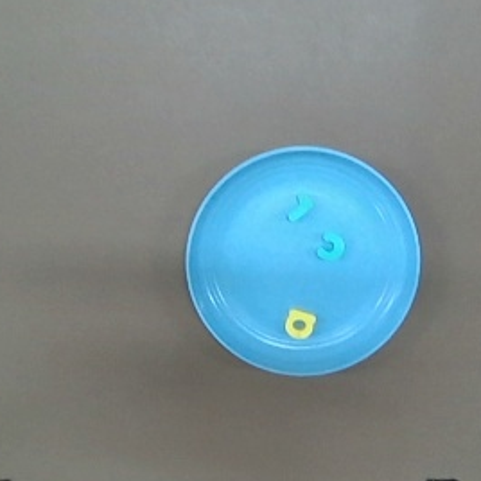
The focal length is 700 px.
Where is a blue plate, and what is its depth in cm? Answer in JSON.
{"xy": [302, 261], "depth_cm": 60.6}
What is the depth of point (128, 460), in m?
0.643
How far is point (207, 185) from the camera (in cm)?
59.9
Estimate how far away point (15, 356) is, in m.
0.626
